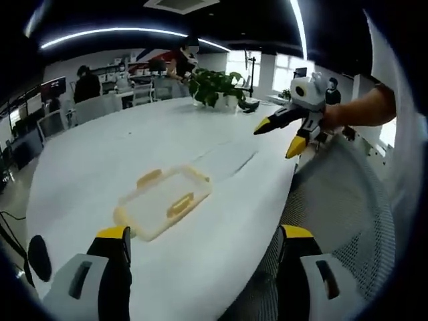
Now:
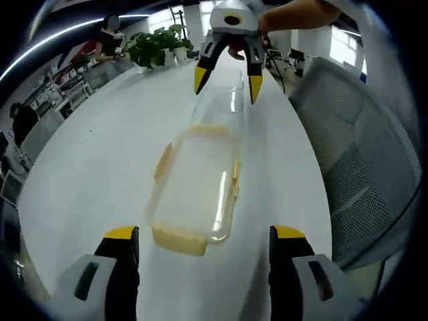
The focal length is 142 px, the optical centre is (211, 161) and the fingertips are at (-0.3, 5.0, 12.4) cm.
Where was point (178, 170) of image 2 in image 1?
[155, 188]
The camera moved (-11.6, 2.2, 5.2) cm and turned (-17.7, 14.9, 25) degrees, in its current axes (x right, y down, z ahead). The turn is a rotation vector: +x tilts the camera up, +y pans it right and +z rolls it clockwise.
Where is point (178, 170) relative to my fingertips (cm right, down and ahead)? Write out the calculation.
In image 1: (155, 188)
Lens distortion: small
With the camera's turn undone = (155, 188) rotated by (17.7, -14.9, -25) degrees = (120, 177)
Shift in x = 120 − 178 = -58 px
Pixels from centre = 120 − 211 = -91 px
Depth = (focal length × move right − pixels from centre × move ahead) ÷ shift = (142 × (-11.6) − (-91) × 5.2) ÷ (-58) = (-1647.2 − (-473.2)) ÷ (-58) = -1174 ÷ (-58) = 20.2 cm
Right of the camera = (x − centre x) × depth ÷ focal length = (178 − 211) × 20.2 ÷ 142 = -4.7 cm
Down from the camera = (y − centre y) × depth ÷ focal length = (170 − 161) × 20.2 ÷ 142 = 1.3 cm
Offset = (right, down, depth) − fingertips = (-4.7, 1.3, 20.2) − (-0.3, 5.0, 12.4) = (-4.4, -3.7, 7.8) cm
Between the fingers? no
